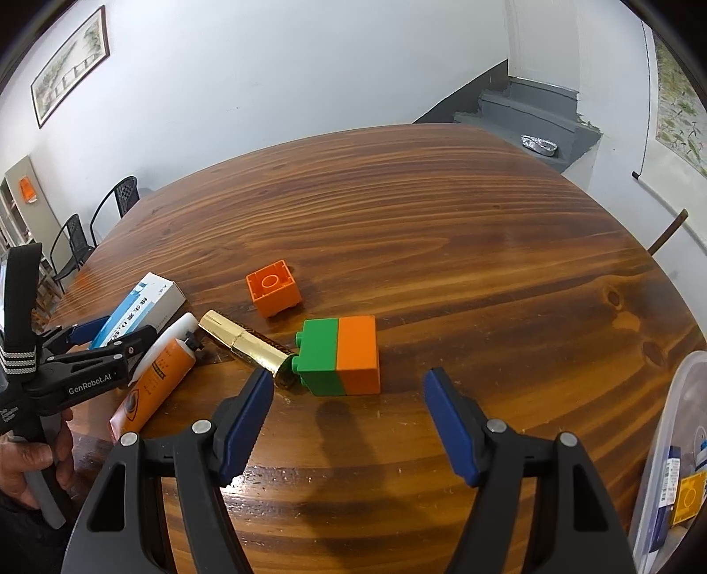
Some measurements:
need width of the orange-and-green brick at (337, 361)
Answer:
41 millimeters
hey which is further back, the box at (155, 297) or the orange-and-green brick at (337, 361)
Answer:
Looks like the box.
